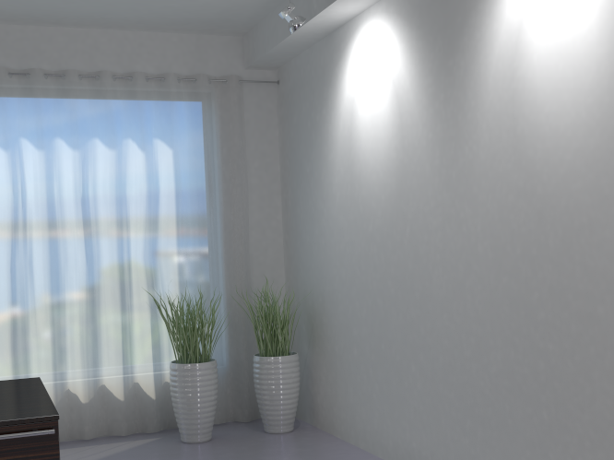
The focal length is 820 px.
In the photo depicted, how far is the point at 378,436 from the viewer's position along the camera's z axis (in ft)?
19.3

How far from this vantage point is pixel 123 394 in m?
6.86

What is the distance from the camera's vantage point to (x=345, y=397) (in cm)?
639

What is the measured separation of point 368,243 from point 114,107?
8.51 feet

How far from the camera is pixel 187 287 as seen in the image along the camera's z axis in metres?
7.16

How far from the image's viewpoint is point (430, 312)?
16.9 ft

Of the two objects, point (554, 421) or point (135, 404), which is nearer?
point (554, 421)

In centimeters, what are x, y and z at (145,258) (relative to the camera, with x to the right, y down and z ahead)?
(-139, 25, 700)

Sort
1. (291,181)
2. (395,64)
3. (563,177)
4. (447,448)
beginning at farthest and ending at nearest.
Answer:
(291,181) > (395,64) > (447,448) > (563,177)

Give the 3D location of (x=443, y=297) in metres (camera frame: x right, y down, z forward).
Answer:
(0.83, 0.41, 5.00)

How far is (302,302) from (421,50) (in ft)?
9.10

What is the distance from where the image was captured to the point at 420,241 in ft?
17.2

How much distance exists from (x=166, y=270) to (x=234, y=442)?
5.28 ft

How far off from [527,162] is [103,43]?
4.23m

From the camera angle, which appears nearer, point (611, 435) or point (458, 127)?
point (611, 435)

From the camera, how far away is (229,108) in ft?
24.1

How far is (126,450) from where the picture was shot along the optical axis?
20.9ft

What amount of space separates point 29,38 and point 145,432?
3480 millimetres

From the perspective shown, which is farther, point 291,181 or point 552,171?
point 291,181

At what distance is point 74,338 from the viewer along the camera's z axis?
267 inches

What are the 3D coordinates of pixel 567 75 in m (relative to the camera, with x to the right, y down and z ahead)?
(1.23, -0.73, 3.92)

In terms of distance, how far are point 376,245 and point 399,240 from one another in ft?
1.13

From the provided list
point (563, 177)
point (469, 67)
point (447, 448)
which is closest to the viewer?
point (563, 177)
